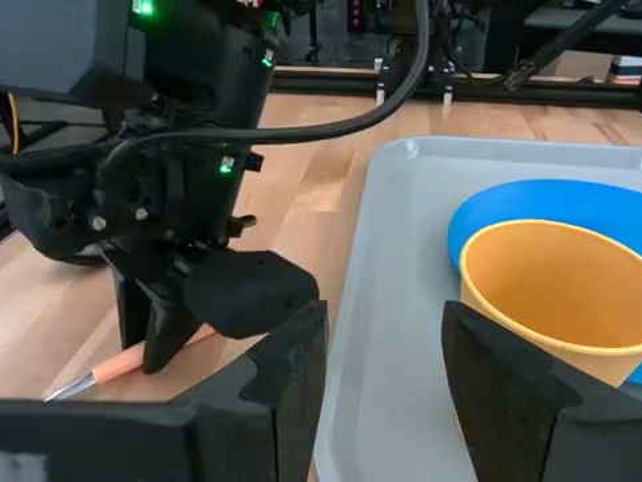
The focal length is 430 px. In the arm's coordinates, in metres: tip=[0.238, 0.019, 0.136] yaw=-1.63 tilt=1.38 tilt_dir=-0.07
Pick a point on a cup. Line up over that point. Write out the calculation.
Cup: at (571, 289)
Where the gripper would land: below the image
Gap right in the image ≈ 0.100 m
Gap up in the image ≈ 0.082 m
Image right, in the arm's axes = (cos(yaw), sin(yaw)) = (cos(-1.63), sin(-1.63)) = (-0.059, -0.998)
Image up, in the arm's axes = (-sin(yaw), cos(yaw)) = (0.998, -0.059)
Move = gap right × image right + gap up × image up = 0.100 × (-0.059, -0.998) + 0.082 × (0.998, -0.059) = (0.076, -0.105) m
New position = tip + move = (0.238, 0.019) + (0.076, -0.105) = (0.314, -0.086) m
Length of the move = √(0.076² + (-0.105)²) = 0.130 m
Already lined up (within 0.02 m)? 0.130 ≥ 0.02, so no
